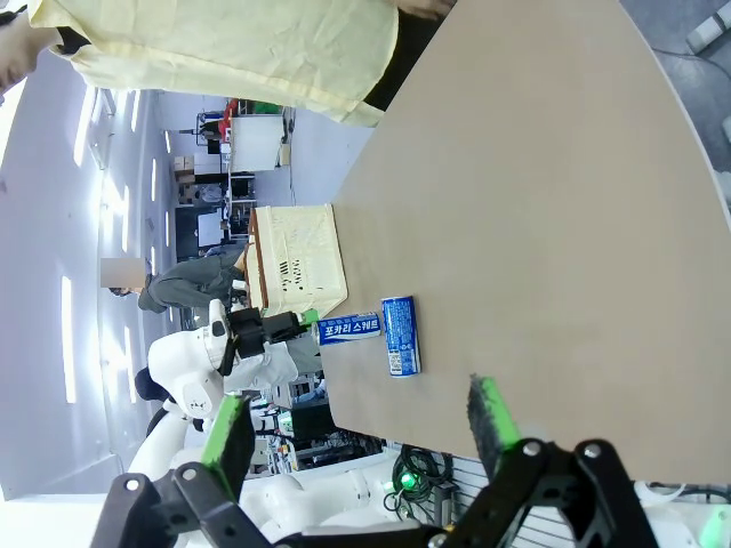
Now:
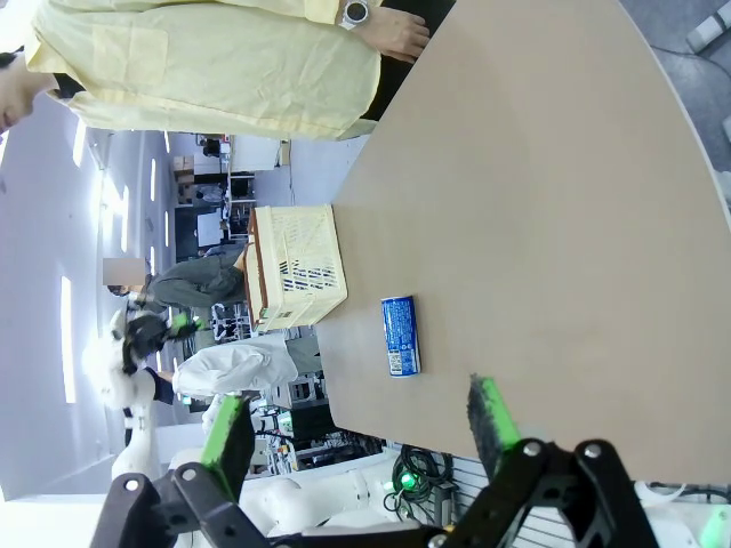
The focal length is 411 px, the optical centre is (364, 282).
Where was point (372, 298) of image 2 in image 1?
[373, 298]
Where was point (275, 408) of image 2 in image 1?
[276, 407]
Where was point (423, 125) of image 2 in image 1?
[423, 124]
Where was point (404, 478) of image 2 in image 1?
[404, 478]
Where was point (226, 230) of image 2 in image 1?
[227, 230]
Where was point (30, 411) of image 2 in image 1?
[30, 411]
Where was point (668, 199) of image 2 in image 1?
[668, 198]
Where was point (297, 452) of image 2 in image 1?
[297, 452]
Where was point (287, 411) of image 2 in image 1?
[287, 411]
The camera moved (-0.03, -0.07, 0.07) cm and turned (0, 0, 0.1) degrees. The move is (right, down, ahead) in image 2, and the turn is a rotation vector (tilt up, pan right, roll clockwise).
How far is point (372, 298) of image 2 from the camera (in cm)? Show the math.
Same point in image 1: (373, 298)
Lens distortion: small
Corrected for the turn = (373, 298) rotated by (0, 0, -0.1) degrees = (373, 298)
Parallax in x = 373 − 372 = 1 px, too small to triangulate
Depth ≈ 84.7 cm
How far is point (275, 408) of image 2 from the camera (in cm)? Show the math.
Same point in image 1: (276, 407)
Lens distortion: small
Corrected for the turn = (276, 407) rotated by (0, 0, -0.1) degrees = (276, 407)
Parallax in x = 276 − 275 = 1 px, too small to triangulate
Depth ≈ 335.5 cm
